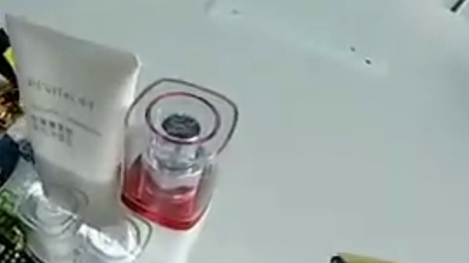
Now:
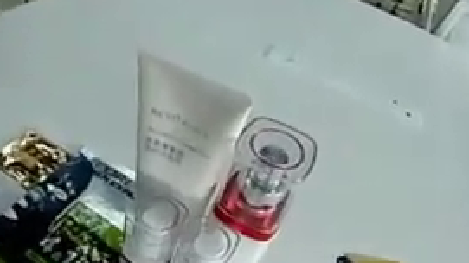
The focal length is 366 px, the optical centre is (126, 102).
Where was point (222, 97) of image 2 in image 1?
[103, 62]
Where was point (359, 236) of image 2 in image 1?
[321, 200]
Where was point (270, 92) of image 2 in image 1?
[213, 47]
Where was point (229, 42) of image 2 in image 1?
[168, 1]
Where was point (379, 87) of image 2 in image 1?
[335, 36]
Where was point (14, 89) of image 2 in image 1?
out of view
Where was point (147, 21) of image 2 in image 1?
out of view
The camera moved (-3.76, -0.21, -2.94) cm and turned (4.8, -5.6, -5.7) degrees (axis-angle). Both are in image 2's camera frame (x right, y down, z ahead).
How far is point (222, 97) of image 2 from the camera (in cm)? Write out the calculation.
In image 1: (103, 62)
Lens distortion: small
With the camera's turn undone = (103, 62) rotated by (-4.8, 5.6, 5.7) degrees = (141, 93)
Disparity in x = 141 - 222 = -81 px
Pixels from centre = 141 - 126 = 15 px
Depth = (focal length * move right - pixels from centre * move ahead) / disparity = (366 * (-3.76) - 15 * (-2.94)) / (-81) = (-1376.16 - (-44.1)) / (-81) = -1332.06 / (-81) = 16.4 cm
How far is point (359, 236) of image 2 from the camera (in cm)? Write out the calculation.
In image 1: (321, 200)
Lens distortion: too large to triangulate
Depth by eye: about 29.2 cm
